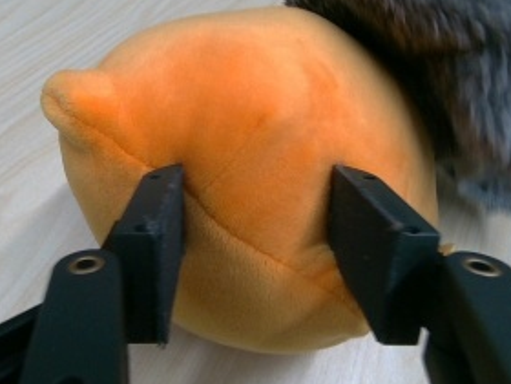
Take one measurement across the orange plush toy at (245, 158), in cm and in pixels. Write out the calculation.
Real size ≈ 9.3 cm
Endpoints: (179, 21), (336, 343)
Size in the image = √((336 − 179)² + (343 − 21)²) = 358 px
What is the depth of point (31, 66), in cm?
24.5
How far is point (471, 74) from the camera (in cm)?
10.8
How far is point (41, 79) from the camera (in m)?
0.239
